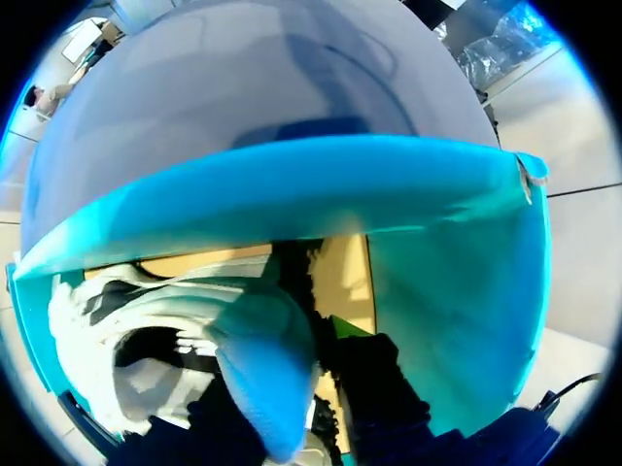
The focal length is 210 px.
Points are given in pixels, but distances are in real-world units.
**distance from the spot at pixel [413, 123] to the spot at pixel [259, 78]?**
Approx. 6.6 inches

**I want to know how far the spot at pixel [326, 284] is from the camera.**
Approx. 6.2 inches

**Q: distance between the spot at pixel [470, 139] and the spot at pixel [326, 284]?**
Approx. 9.5 inches

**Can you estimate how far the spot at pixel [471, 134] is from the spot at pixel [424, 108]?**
Approx. 3.0 inches

